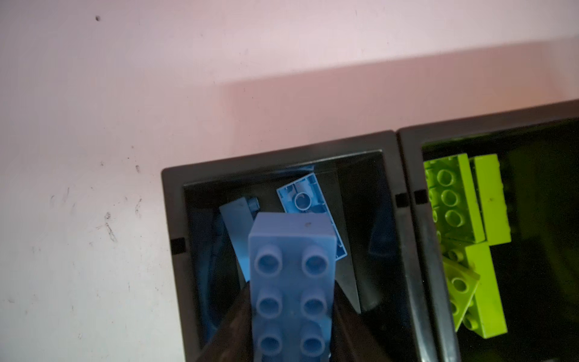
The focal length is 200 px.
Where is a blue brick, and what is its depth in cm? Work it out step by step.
Pixel: (292, 247)
Edge pixels: (250, 287), (334, 287)
Size in pixels = 334 − 250 = 84 px
Real size ≈ 3.1 cm
Depth = focal length × real size / size in pixels = 200 × 3.1 / 84 = 7.4 cm
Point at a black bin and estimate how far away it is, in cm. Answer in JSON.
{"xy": [175, 213], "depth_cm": 9.6}
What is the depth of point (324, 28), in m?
0.192
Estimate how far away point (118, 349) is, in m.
0.163
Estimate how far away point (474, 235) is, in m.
0.153
